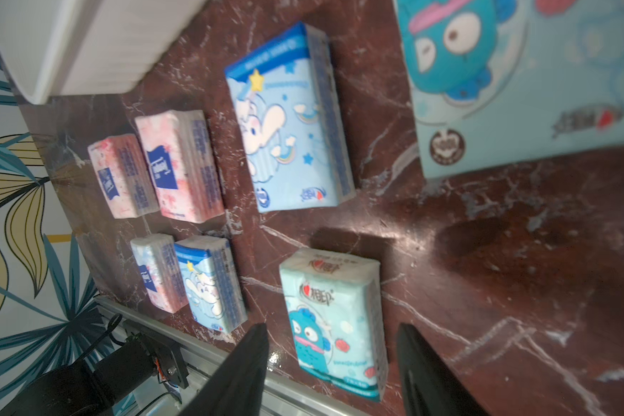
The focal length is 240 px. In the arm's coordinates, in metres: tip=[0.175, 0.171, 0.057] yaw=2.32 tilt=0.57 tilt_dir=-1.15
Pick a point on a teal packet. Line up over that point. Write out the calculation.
Teal packet: pixel (327, 284)
Where the gripper would land: (359, 297)
Error right in the picture ≈ -0.018 m
Error up in the picture ≈ 0.001 m
Picture right, in the arm's axes = (cos(yaw), sin(yaw)) = (cos(2.32), sin(2.32)) = (-0.681, 0.732)
Picture up, in the arm's axes = (-sin(yaw), cos(yaw)) = (-0.732, -0.681)
Move = error right · picture right + error up · picture up = -0.018 · (-0.681, 0.732) + 0.001 · (-0.732, -0.681) = (0.012, -0.014) m
Target = tip + move = (0.175, 0.171) + (0.012, -0.014) = (0.187, 0.157) m
Length of the move = √(0.012² + (-0.014)²) = 0.018 m
Lined up before moving (within 0.02 m)? 0.018 < 0.02, so yes
